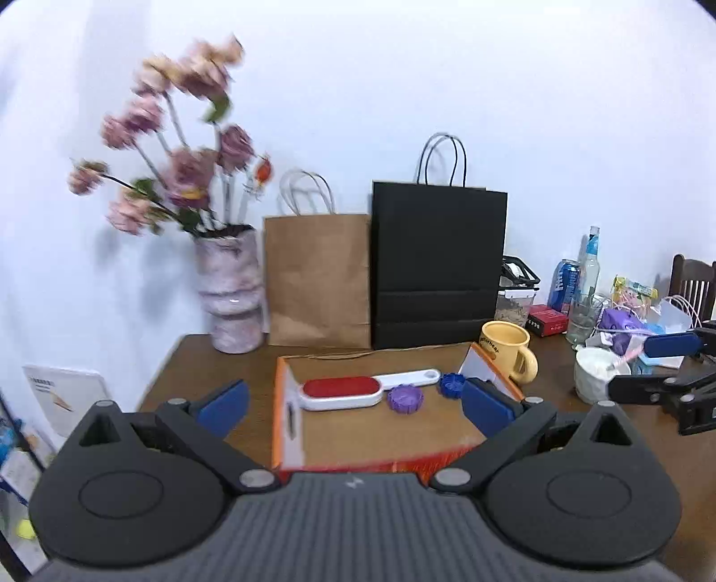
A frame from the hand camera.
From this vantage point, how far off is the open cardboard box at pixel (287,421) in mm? 404 mm
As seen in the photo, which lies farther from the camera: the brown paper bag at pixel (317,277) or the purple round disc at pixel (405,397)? The brown paper bag
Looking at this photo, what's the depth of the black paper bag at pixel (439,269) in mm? 610 mm
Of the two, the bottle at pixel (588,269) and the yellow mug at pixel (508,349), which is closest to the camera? The yellow mug
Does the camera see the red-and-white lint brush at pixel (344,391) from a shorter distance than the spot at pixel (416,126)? Yep
